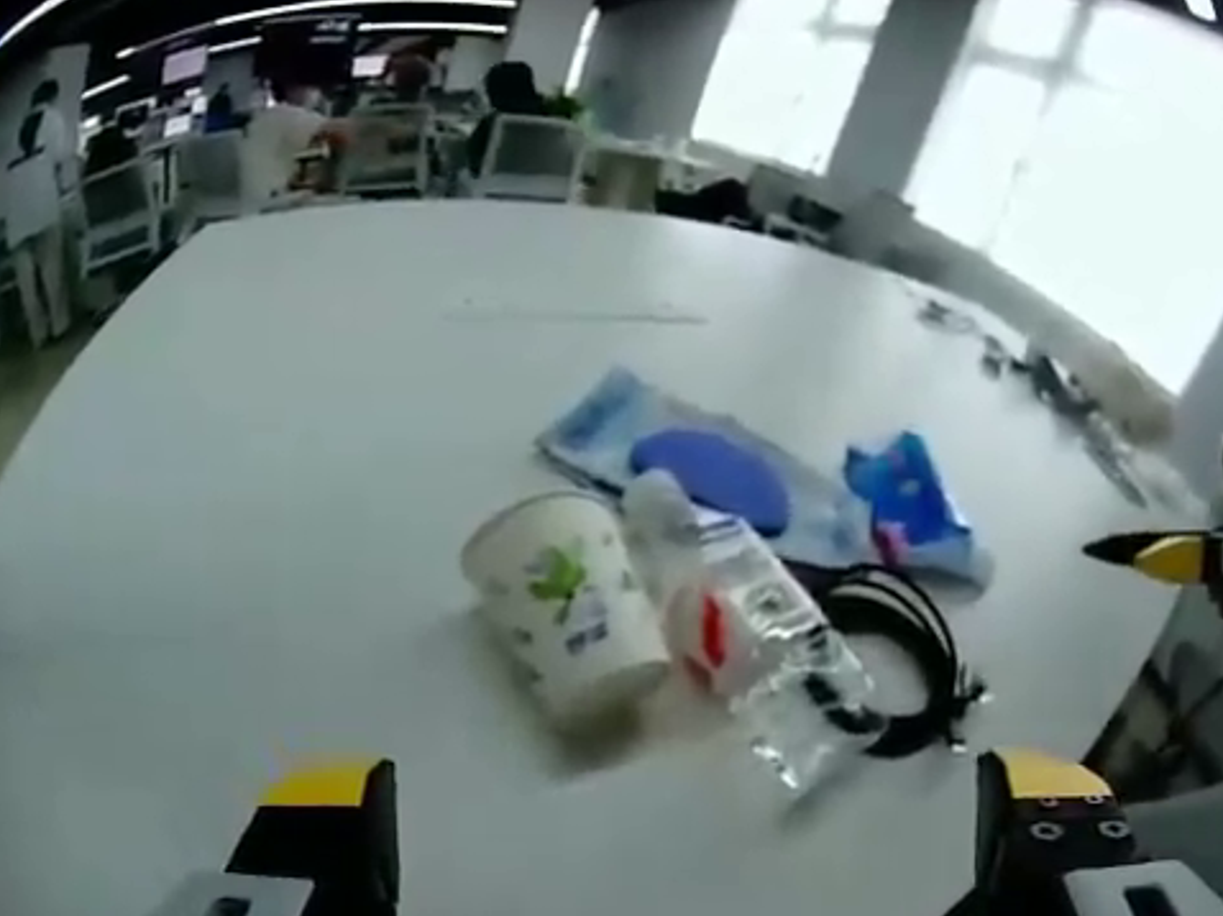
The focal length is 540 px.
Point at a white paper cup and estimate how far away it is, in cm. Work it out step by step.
Pixel: (546, 566)
Endpoints: (503, 639), (634, 573)
Size in pixels = √((634 − 503)² + (639 − 573)²) = 147 px
Actual size ≈ 5.8 cm
Depth = focal length × actual size / size in pixels = 540 × 5.8 / 147 = 21.3 cm
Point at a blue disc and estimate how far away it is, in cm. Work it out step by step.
Pixel: (722, 472)
Endpoints: (647, 438), (789, 509)
Size in pixels = √((789 − 647)² + (509 − 438)²) = 159 px
Actual size ≈ 10.6 cm
Depth = focal length × actual size / size in pixels = 540 × 10.6 / 159 = 36.0 cm
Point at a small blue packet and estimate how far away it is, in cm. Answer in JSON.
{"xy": [919, 530], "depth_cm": 36.7}
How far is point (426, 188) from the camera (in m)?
2.339
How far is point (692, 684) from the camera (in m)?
0.252
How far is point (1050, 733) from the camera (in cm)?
28.1
